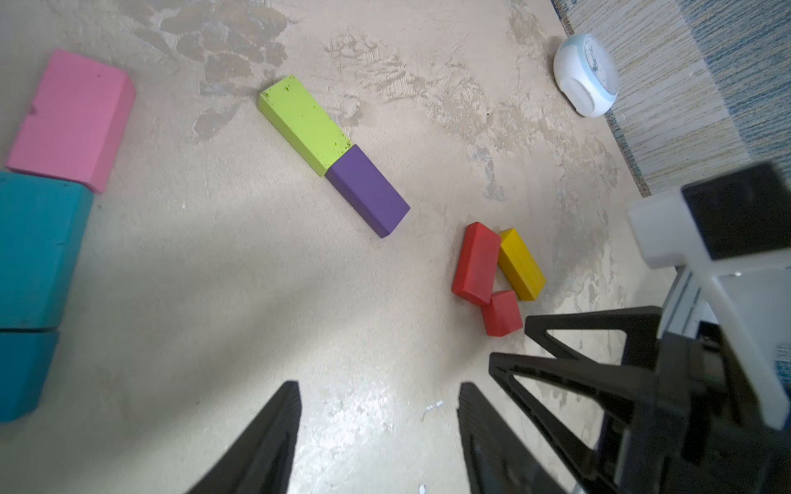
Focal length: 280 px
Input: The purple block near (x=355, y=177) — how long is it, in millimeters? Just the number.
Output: 59
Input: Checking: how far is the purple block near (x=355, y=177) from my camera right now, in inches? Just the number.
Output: 7.6
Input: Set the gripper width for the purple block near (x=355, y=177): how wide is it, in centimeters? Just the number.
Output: 3.1
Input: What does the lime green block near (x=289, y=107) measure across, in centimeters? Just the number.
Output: 3.2
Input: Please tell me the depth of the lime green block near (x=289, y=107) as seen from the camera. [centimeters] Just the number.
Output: 18.4
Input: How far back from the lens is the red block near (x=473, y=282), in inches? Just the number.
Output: 8.9
